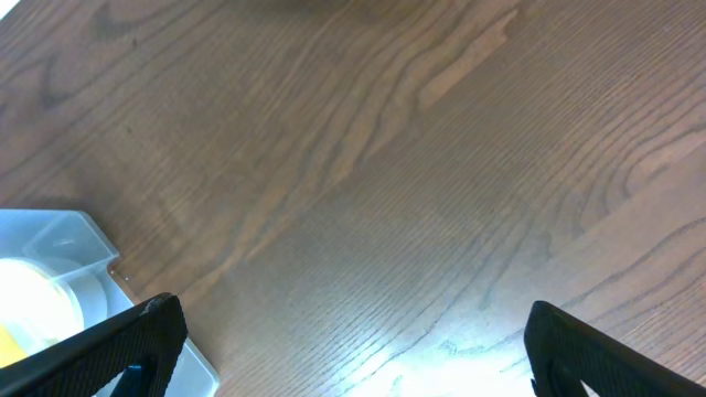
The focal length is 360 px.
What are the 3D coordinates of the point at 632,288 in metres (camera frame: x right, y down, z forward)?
(0.255, 0.082, 0.320)

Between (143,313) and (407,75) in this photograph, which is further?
(407,75)

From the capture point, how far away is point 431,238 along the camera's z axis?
33.3 cm

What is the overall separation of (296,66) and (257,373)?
0.990 ft

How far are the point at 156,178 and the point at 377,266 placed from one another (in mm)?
235

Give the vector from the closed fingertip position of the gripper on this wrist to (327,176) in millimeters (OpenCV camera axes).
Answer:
(-21, -54, 243)

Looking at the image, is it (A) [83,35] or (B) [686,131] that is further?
(A) [83,35]

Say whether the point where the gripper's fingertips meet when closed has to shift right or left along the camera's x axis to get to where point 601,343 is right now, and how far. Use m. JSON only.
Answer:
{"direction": "right", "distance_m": 0.050}

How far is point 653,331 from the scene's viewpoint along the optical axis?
1.051 ft

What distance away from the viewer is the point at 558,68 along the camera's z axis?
12.38 inches

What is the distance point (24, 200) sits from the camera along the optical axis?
0.367m

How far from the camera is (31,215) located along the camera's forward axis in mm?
363

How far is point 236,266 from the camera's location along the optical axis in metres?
0.351

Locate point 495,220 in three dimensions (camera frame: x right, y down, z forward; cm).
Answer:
(13.4, 2.1, 32.7)

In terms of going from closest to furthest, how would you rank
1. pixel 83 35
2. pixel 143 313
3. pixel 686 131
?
1. pixel 143 313
2. pixel 686 131
3. pixel 83 35

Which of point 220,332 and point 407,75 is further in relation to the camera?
point 220,332

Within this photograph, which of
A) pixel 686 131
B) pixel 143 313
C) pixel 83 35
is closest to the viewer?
pixel 143 313

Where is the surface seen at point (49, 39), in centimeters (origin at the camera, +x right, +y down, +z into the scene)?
(-30.1, -15.8, 35.5)

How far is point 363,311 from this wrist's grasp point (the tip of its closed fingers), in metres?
0.259

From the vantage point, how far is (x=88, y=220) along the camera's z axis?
35.9 centimetres

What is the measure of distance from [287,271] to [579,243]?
27.1 cm

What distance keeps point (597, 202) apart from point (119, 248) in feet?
1.510

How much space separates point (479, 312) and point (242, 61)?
0.326 meters

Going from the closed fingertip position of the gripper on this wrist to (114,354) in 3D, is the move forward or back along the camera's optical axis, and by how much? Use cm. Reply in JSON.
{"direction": "back", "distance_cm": 2.2}

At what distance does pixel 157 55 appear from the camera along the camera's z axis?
0.346m

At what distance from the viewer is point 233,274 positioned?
352mm

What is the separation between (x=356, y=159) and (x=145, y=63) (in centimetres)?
22.9
